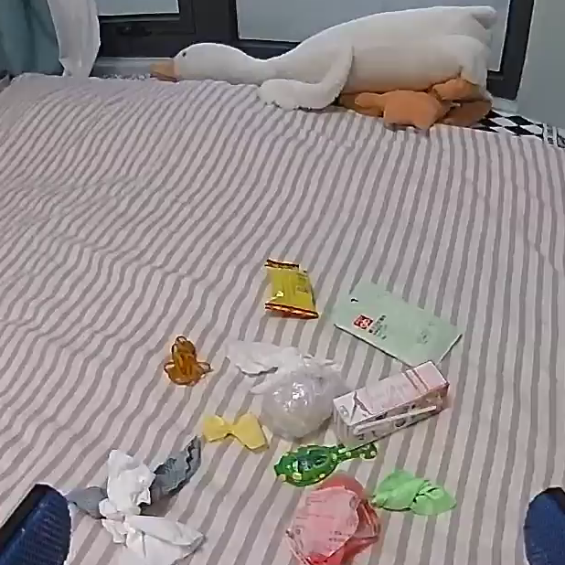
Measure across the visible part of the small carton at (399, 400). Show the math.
Actual size ~ 12.5 cm
Edges: (336, 427), (447, 381)
Size in pixels = sqrt((447 - 336)**2 + (427 - 381)**2) = 120 px
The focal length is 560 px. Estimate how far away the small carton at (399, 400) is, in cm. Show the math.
Distance from the camera = focal length * actual size / size in pixels = 560 * 12.5 / 120 = 58.3 cm
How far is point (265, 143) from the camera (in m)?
0.961
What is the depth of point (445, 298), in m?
0.708
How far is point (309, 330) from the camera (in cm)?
67.4
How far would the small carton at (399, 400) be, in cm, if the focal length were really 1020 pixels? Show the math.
Distance from the camera = focal length * actual size / size in pixels = 1020 * 12.5 / 120 = 106.2 cm
